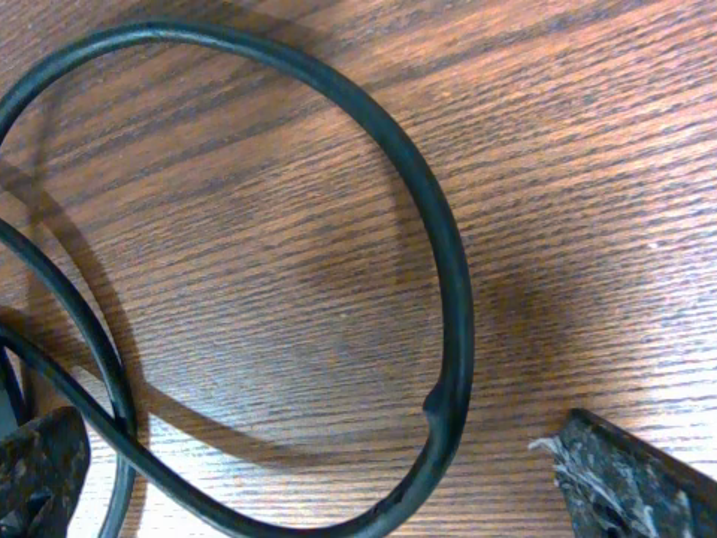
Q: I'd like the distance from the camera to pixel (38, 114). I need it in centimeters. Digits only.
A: 13.7
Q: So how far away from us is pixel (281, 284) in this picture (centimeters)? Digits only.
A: 11.8
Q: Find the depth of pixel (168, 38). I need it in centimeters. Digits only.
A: 11.2
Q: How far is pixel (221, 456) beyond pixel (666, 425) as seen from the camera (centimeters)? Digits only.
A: 3.6
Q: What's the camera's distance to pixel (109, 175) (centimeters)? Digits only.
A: 13.1
